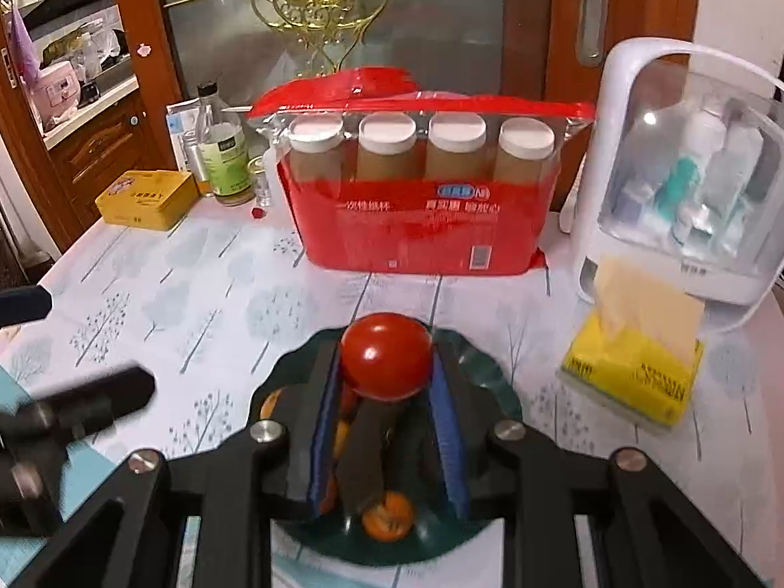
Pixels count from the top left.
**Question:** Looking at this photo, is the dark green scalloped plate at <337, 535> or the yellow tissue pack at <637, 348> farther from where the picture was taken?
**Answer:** the yellow tissue pack

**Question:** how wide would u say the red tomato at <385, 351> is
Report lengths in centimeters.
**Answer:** Roughly 2.6cm.

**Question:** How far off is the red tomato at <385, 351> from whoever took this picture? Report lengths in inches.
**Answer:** Maybe 4.3in.

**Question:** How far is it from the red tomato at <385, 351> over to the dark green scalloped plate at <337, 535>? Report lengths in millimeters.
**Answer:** Estimated: 248mm.

